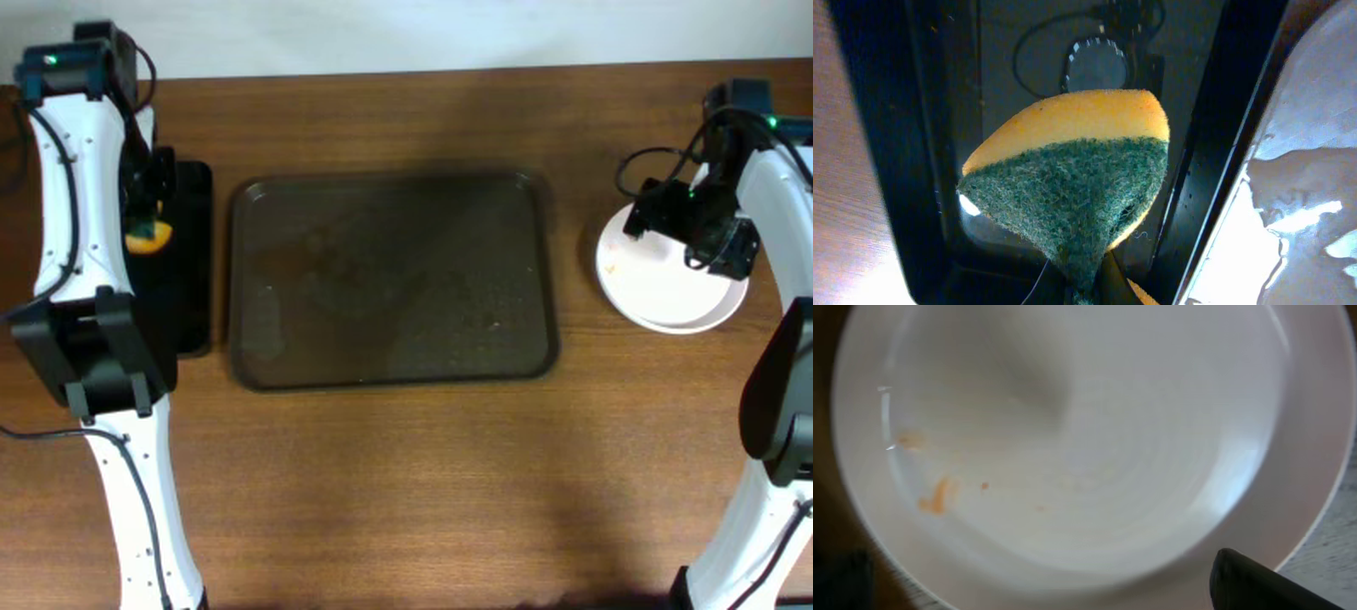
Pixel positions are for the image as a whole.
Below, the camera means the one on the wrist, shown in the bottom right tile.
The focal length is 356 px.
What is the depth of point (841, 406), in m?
0.143
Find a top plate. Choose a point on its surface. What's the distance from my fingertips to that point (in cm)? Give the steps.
Where the fingertips would meet: at (1039, 565), depth ≈ 9.5 cm
Top plate: at (1098, 404), depth ≈ 15.1 cm
Forward = object depth - fingertip depth = 15.1 - 9.5 = 5.6 cm
Right of the fingertips ≈ 2.5 cm
Down from the fingertips ≈ -4.8 cm
Total distance = √(forward² + right² + down²) = √(5.6² + 2.5² + (-4.8)²) = 7.8 cm
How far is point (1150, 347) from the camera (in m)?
0.142
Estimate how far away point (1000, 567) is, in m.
0.175
